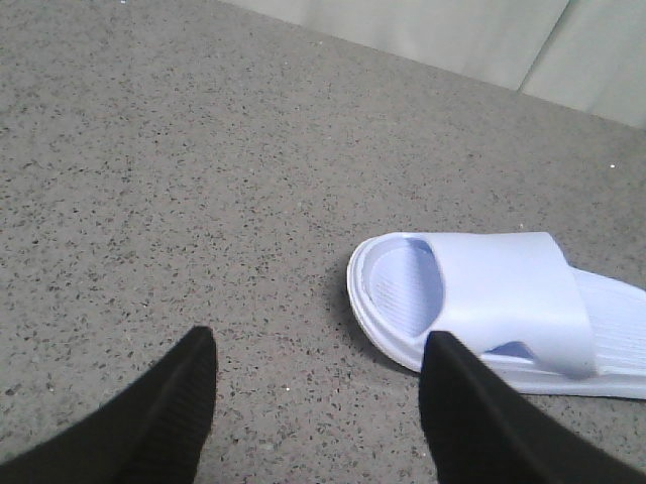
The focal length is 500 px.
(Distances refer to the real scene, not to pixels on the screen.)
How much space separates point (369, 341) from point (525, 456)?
0.720ft

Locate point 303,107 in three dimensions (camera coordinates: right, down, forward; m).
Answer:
(-0.017, -0.099, 0.427)

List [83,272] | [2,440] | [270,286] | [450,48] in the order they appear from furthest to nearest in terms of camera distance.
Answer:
[450,48]
[270,286]
[83,272]
[2,440]

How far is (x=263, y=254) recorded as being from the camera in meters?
0.304

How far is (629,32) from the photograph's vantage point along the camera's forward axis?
528 millimetres

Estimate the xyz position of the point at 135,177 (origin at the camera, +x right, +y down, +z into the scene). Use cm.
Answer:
(-11.9, -2.8, 31.6)

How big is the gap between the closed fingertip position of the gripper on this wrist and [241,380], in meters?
0.143

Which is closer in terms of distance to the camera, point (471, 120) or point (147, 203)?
point (147, 203)

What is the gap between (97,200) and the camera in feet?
0.970

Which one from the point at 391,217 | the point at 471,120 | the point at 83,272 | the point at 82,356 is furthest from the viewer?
the point at 471,120

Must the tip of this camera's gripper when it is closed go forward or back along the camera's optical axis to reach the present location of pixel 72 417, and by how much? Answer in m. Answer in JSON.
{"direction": "forward", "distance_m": 0.097}

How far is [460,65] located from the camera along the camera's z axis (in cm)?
56.0

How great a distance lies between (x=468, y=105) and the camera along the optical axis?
0.518 metres

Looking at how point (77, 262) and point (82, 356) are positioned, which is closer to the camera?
point (82, 356)

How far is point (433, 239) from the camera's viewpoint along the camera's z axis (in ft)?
0.984

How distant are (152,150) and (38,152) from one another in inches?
2.61

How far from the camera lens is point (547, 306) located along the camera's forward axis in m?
0.267

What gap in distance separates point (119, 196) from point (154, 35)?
19.6cm

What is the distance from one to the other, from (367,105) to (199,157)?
18.3 centimetres

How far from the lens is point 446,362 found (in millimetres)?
97

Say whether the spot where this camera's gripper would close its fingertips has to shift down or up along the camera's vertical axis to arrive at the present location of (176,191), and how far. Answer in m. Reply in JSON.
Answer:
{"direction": "up", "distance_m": 0.053}

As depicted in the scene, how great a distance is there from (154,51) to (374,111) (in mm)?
196

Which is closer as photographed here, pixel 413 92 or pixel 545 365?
pixel 545 365

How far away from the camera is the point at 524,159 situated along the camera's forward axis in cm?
47.7

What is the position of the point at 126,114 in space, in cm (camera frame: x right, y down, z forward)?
(-13.9, -7.6, 35.4)

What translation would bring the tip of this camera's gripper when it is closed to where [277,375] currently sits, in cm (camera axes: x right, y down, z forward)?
(-2.3, 4.5, 13.7)

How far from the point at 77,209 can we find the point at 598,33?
529 millimetres
